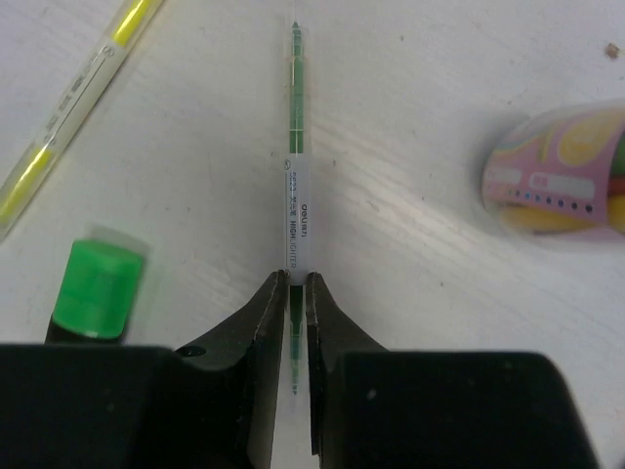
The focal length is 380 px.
Of point [186, 162] and point [260, 328], the shallower in depth is point [260, 328].
The distance between the lens and point [328, 93] is 151 millimetres.
In this image, the depth of point [286, 19] is roughly 147 millimetres.
From the viewpoint of this photo, point [364, 236] is 158 millimetres away.
The picture puts point [224, 136] at a depth of 152 millimetres.
The estimated depth of point [297, 435] from the camera is 168 millimetres.
The real-world distance between point [297, 435] and point [260, 328] is approximately 101 millimetres.
